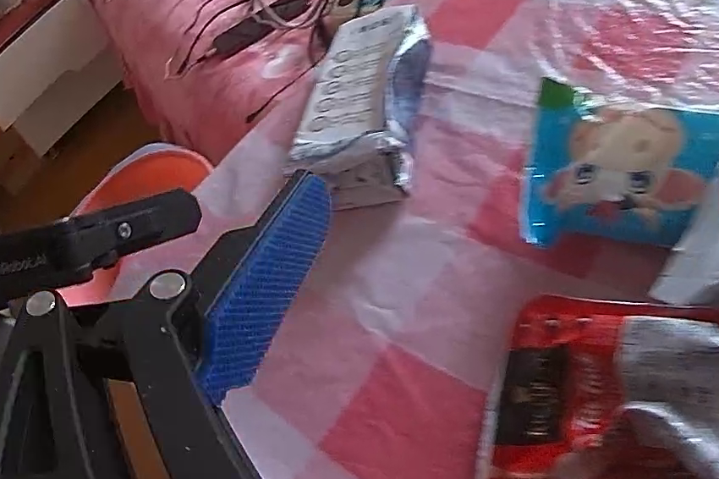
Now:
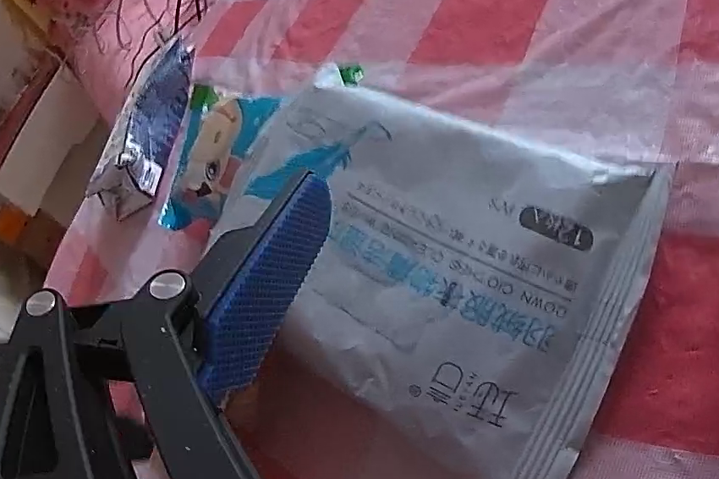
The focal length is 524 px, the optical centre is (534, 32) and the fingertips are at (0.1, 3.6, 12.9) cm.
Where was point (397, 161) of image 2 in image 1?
out of view
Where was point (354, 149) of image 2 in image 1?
out of view
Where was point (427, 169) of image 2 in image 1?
out of view
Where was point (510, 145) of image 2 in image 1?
out of view
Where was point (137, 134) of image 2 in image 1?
[395, 113]
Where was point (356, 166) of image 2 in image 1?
out of view
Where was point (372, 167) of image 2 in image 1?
out of view
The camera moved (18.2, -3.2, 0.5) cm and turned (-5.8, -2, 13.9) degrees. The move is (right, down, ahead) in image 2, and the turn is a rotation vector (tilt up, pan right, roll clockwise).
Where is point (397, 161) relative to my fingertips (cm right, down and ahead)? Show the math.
In image 1: out of view, so can't triangulate
Depth: about 13.9 cm
Right of the camera: about -3.8 cm
Down from the camera: about 3.6 cm
From the fingertips = (right, down, depth) - fingertips = (-3.8, 3.6, 13.9) - (0.1, 3.6, 12.9) = (-3.9, 0.0, 1.0) cm
Is that point where the fingertips would close? maybe
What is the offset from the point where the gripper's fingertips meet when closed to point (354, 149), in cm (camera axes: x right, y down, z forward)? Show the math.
In image 1: out of view, so can't triangulate
Depth: about 14.3 cm
Right of the camera: about -5.2 cm
Down from the camera: about 3.4 cm
From the fingertips = (right, down, depth) - fingertips = (-5.2, 3.4, 14.3) - (0.1, 3.6, 12.9) = (-5.3, -0.2, 1.4) cm
Is that point where the fingertips would close? no
